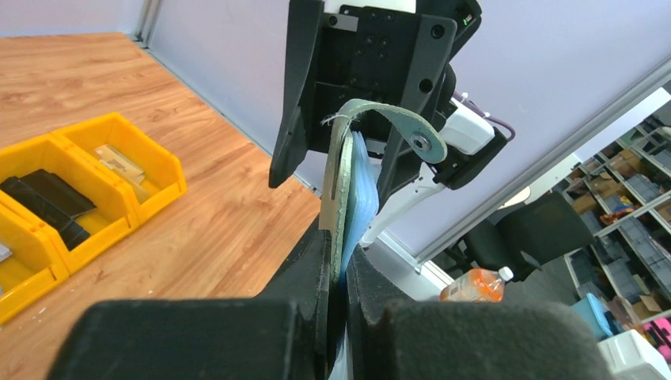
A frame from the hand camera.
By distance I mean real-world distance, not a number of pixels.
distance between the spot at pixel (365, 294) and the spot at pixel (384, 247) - 90.5 centimetres
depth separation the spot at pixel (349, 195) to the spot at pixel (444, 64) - 8.0 centimetres
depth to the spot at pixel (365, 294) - 7.9 centimetres
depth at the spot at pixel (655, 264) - 378.9 centimetres
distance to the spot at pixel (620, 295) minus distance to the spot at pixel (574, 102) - 322.0 centimetres
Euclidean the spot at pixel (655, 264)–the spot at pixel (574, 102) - 441.0 centimetres
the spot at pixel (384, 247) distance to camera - 96.8 centimetres
